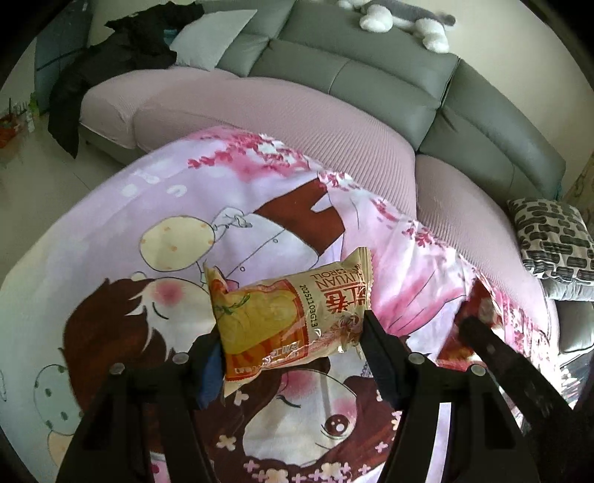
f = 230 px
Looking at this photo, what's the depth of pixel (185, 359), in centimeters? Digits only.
7.1
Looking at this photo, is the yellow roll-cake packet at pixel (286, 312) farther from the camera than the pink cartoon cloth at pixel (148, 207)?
no
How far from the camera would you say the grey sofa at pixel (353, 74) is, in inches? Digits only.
24.6
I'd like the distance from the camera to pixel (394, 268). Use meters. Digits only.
0.233
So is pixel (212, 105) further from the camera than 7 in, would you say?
yes
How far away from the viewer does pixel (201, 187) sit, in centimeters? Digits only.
21.6
